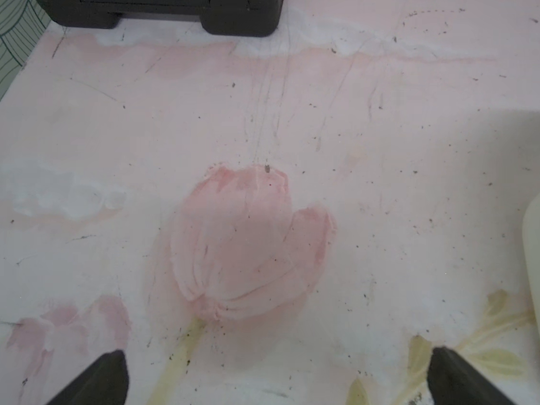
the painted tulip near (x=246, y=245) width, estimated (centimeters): 10.4
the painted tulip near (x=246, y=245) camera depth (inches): 8.7
